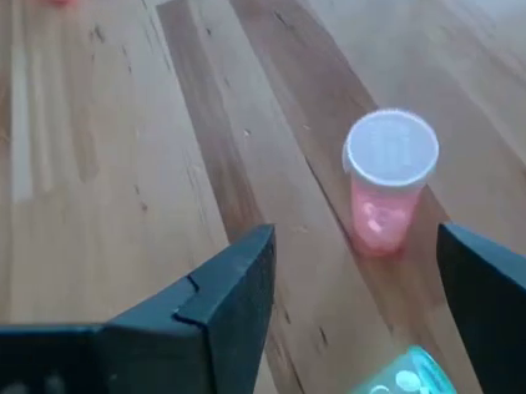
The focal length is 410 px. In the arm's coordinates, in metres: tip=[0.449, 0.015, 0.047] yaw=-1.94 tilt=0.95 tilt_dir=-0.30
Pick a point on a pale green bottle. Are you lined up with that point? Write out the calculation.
Pale green bottle: pixel (405, 374)
Going straight down, the gripper lands at: (366, 298)
Gap right in the image ≈ 0.011 m
Gap up in the image ≈ -0.027 m
Image right, in the arm's axes = (cos(yaw), sin(yaw)) = (cos(-1.94), sin(-1.94)) = (-0.361, -0.933)
Image up, in the arm's axes = (-sin(yaw), cos(yaw)) = (0.933, -0.361)
Move = gap right × image right + gap up × image up = 0.011 × (-0.361, -0.933) + (-0.027) × (0.933, -0.361) = (-0.029, -0.001) m
Goal = tip + move = (0.449, 0.015) + (-0.029, -0.001) = (0.420, 0.014) m
Distance to move = √((-0.029)² + (-0.001)²) = 0.029 m
Lined up (within 0.02 m)? 0.029 ≥ 0.02, so no
